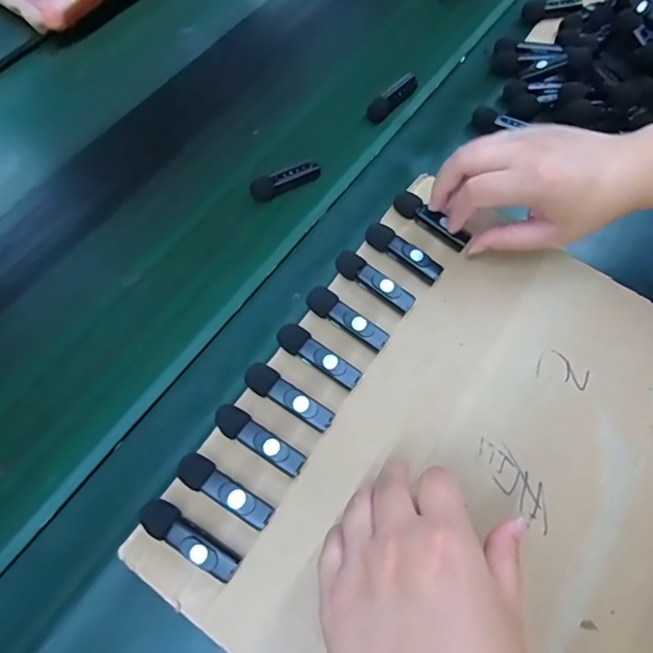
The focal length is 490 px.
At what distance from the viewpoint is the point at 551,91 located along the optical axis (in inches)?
17.53

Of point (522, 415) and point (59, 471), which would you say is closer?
point (522, 415)

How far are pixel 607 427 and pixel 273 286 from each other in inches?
10.71

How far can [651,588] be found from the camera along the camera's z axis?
28.5cm

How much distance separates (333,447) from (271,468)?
4.2 cm

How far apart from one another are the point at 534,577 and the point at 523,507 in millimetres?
39

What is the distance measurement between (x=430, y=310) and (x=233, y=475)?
0.580ft

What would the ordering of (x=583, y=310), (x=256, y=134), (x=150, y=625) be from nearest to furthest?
(x=150, y=625), (x=583, y=310), (x=256, y=134)

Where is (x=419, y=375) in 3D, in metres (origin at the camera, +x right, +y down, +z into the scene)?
(0.065, 0.034, 0.341)

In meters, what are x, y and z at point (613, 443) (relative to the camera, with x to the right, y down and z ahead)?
(0.190, 0.078, 0.317)

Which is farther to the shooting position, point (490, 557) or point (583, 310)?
point (583, 310)

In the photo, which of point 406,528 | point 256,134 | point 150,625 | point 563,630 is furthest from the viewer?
point 256,134

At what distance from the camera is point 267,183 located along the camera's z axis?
17.26 inches

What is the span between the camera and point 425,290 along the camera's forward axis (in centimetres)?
36.6

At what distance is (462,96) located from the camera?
0.483 m

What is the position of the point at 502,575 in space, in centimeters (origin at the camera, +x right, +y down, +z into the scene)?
(8.3, 11.7, 22.9)

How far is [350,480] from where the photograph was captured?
0.317m

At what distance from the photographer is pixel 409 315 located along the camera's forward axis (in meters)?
0.358

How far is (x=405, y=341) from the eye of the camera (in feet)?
1.147

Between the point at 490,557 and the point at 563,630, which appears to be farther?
the point at 563,630

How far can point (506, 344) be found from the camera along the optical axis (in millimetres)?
349

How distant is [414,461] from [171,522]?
0.152 m
